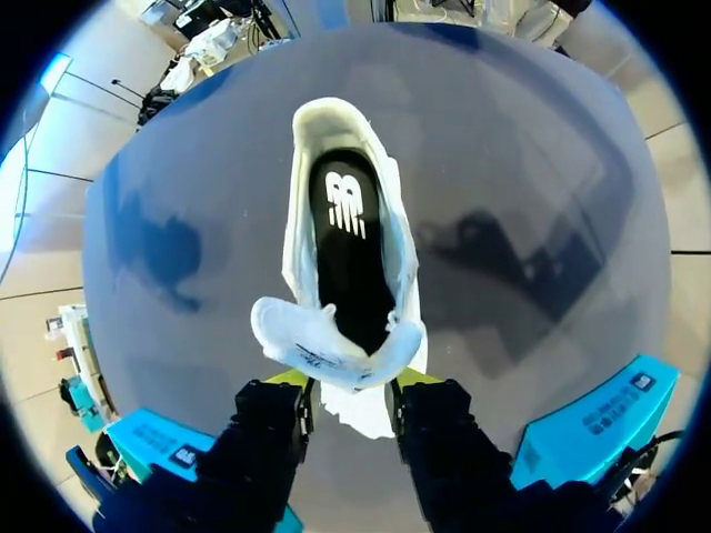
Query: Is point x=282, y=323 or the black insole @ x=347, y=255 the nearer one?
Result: Point x=282, y=323.
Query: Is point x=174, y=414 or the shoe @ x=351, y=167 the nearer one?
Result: The shoe @ x=351, y=167.
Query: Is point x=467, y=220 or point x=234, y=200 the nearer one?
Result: Point x=467, y=220.
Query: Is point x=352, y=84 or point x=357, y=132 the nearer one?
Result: Point x=357, y=132.
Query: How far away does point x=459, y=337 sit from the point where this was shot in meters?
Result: 0.223m.
